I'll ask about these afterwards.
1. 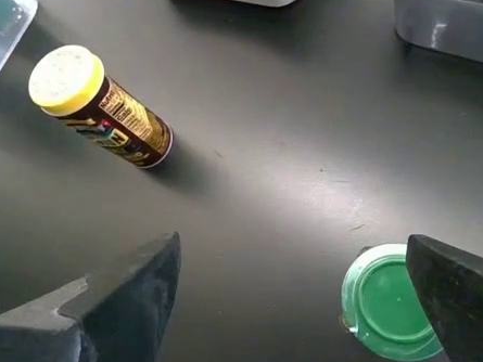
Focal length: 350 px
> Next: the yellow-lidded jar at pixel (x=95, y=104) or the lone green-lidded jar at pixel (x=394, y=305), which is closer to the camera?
The lone green-lidded jar
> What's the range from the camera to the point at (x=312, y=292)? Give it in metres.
0.248 m
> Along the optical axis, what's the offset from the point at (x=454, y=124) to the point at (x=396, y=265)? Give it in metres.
-0.117 m
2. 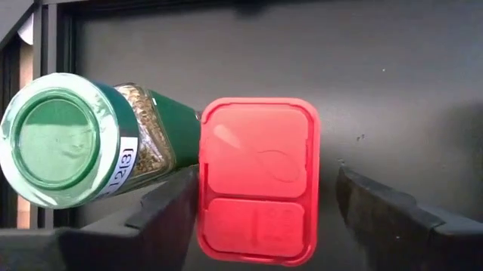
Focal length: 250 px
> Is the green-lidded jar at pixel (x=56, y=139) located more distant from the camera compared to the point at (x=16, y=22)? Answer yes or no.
No
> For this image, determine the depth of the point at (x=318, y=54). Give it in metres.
0.168 m
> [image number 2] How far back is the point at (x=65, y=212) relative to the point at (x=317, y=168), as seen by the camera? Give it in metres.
0.105 m
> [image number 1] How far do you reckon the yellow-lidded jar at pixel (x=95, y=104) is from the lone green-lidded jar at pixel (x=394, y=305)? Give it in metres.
0.218 m
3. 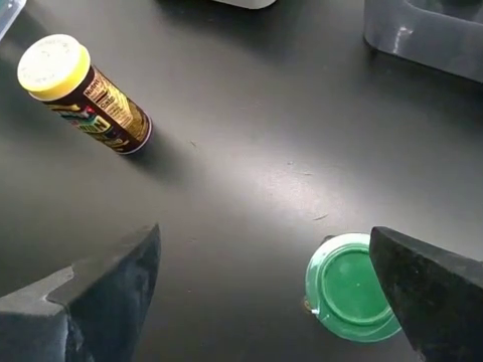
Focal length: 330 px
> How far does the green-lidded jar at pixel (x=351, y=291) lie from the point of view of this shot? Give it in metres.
0.137 m
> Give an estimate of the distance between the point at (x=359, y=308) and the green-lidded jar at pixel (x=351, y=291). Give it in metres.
0.007 m
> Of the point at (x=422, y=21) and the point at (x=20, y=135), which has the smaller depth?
The point at (x=422, y=21)
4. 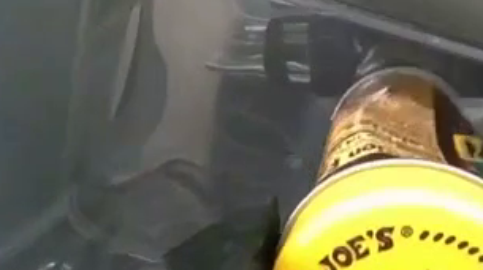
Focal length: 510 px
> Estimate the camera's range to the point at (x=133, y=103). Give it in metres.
0.217 m
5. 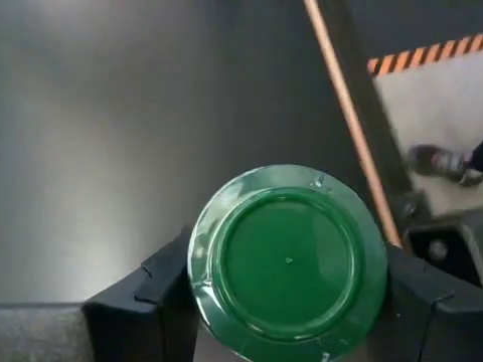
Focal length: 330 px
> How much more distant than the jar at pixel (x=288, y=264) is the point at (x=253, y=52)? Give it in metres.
0.114 m
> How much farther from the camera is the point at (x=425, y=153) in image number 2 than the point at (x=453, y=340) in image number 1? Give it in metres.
0.075 m
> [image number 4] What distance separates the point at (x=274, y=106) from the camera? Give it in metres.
0.201 m
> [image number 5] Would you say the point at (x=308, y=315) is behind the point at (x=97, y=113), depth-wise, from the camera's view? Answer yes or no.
No
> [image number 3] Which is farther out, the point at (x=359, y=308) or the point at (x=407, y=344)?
The point at (x=407, y=344)
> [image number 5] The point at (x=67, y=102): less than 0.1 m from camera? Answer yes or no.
No
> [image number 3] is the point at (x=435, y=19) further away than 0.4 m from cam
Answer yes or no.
No
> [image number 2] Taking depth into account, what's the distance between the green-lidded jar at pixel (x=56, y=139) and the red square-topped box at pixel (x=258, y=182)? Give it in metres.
0.063 m
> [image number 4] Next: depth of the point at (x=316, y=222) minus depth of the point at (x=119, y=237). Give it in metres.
-0.157 m
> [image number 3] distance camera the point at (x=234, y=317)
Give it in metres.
0.250 m
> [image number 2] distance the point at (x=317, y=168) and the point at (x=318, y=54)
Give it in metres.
0.112 m
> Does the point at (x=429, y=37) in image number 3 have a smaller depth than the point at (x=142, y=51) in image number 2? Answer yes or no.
No
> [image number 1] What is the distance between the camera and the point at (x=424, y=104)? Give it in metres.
0.266 m
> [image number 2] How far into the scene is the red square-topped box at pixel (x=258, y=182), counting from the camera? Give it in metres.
0.084 m
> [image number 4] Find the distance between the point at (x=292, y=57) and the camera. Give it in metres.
0.194 m
